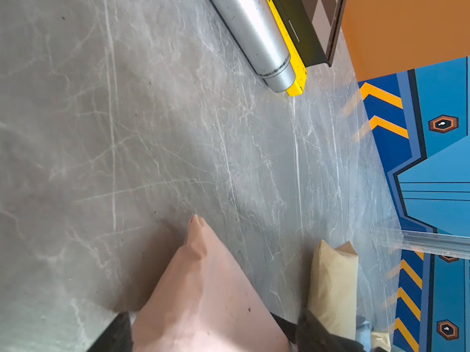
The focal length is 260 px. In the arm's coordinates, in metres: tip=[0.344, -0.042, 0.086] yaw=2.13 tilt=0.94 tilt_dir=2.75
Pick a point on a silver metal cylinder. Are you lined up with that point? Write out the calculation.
Silver metal cylinder: pixel (239, 6)
Where the gripper would land if lowered straight down: (117, 277)
Gap right in the image ≈ 0.074 m
Gap up in the image ≈ 0.164 m
Image right, in the arm's axes = (cos(yaw), sin(yaw)) = (cos(2.13), sin(2.13)) = (-0.531, 0.848)
Image up, in the arm's axes = (-sin(yaw), cos(yaw)) = (-0.848, -0.531)
Move = gap right × image right + gap up × image up = 0.074 × (-0.531, 0.848) + 0.164 × (-0.848, -0.531) = (-0.178, -0.024) m
Goal = tip + move = (0.344, -0.042) + (-0.178, -0.024) = (0.166, -0.066) m
Distance to move = √((-0.178)² + (-0.024)²) = 0.180 m
Lined up (within 0.02 m)? 0.180 ≥ 0.02, so no
